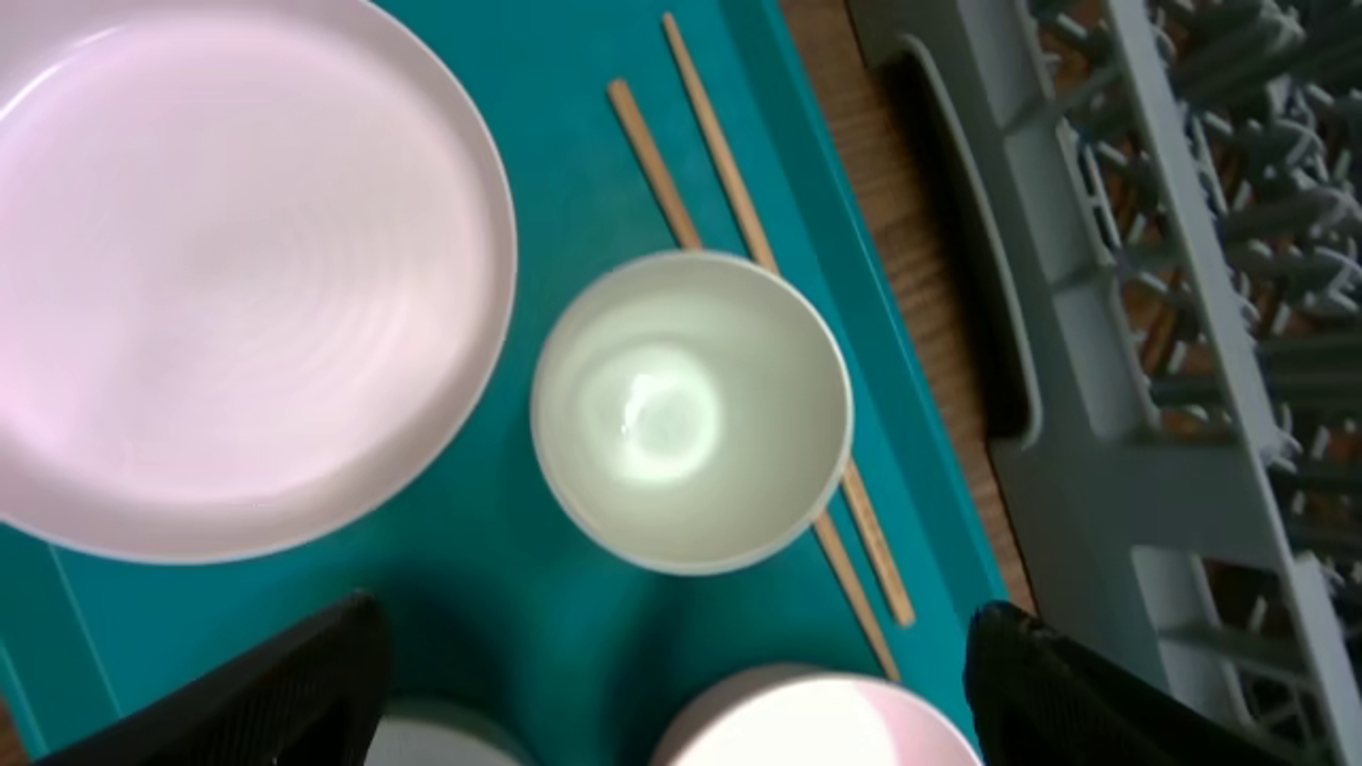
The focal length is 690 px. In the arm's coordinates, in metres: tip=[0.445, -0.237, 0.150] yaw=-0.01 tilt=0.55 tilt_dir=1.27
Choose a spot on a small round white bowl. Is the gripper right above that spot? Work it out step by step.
Small round white bowl: at (692, 418)
Spot straight below the gripper: (631, 551)
Error right in the picture ≈ 0.020 m
Error up in the picture ≈ 0.031 m
Picture right, in the arm's axes = (cos(yaw), sin(yaw)) = (cos(-0.01), sin(-0.01)) = (1.000, -0.010)
Picture up, in the arm's axes = (-sin(yaw), cos(yaw)) = (0.010, 1.000)
Move = error right × picture right + error up × picture up = 0.020 × (1.000, -0.010) + 0.031 × (0.010, 1.000) = (0.020, 0.031) m
Goal = tip + move = (0.445, -0.237) + (0.020, 0.031) = (0.465, -0.206) m
Length of the move = √(0.020² + 0.031²) = 0.037 m
Lined up (within 0.02 m)? 0.037 ≥ 0.02, so no
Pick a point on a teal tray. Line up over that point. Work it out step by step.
Teal tray: at (575, 641)
Spot straight below the gripper: (631, 551)
Error right in the picture ≈ -0.011 m
Error up in the picture ≈ -0.046 m
Picture right, in the arm's axes = (cos(yaw), sin(yaw)) = (cos(-0.01), sin(-0.01)) = (1.000, -0.010)
Picture up, in the arm's axes = (-sin(yaw), cos(yaw)) = (0.010, 1.000)
Move = error right × picture right + error up × picture up = -0.011 × (1.000, -0.010) + (-0.046) × (0.010, 1.000) = (-0.011, -0.046) m
Goal = tip + move = (0.445, -0.237) + (-0.011, -0.046) = (0.434, -0.283) m
Length of the move = √((-0.011)² + (-0.046)²) = 0.047 m
Lined up already (within 0.02 m)? 0.047 ≥ 0.02, so no
